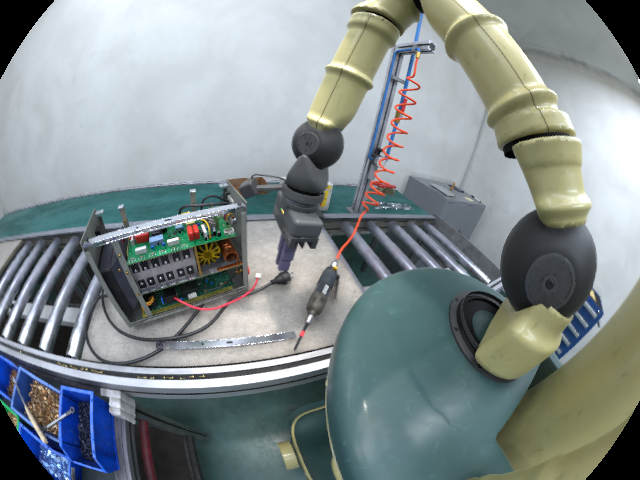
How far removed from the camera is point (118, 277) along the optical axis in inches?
10.51

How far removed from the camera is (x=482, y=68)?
0.11m

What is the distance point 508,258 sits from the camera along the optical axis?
0.14 m

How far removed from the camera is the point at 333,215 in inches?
36.60

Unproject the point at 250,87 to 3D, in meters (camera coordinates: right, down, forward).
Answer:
(-0.382, -0.839, 0.938)

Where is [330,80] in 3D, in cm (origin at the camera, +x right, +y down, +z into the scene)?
(1.3, -20.4, 22.4)

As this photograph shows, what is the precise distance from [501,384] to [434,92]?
1.90m

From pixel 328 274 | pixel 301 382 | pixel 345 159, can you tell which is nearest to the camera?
pixel 301 382

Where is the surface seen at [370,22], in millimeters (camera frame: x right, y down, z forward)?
(63, -271, 165)

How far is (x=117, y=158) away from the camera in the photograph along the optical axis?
823 mm

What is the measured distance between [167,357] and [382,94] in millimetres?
1090

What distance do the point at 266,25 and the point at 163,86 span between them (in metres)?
0.65

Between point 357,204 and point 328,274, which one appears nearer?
point 328,274

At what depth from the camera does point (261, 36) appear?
764mm

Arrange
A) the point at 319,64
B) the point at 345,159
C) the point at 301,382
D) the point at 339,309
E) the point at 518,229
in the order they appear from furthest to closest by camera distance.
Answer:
the point at 345,159 → the point at 319,64 → the point at 339,309 → the point at 301,382 → the point at 518,229

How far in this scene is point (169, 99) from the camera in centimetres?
79.4

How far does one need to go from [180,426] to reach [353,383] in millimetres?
794

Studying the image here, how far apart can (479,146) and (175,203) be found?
2.63 meters

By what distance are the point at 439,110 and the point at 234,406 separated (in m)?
2.49

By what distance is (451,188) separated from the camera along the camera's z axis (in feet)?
5.45

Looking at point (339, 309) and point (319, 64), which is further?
point (319, 64)

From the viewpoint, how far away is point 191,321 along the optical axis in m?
0.40
